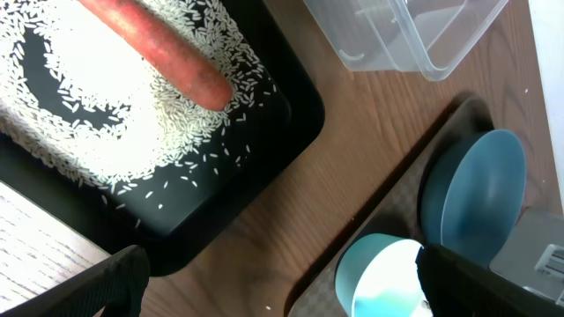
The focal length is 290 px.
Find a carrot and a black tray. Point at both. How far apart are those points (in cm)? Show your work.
Carrot: at (182, 66), depth: about 18.9 cm
Black tray: at (174, 236), depth: about 23.2 cm
Gap across the image: about 12.6 cm
Depth gap = 23.2 - 18.9 = 4.3 cm
Straight-line distance = sqrt(gap across the image^2 + depth gap^2) = sqrt(12.6^2 + 4.3^2) = 13.3 cm
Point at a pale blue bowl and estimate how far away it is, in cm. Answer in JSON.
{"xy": [474, 186], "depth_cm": 43.0}
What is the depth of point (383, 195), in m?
0.353
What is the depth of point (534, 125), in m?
0.515
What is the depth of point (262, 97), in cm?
25.0
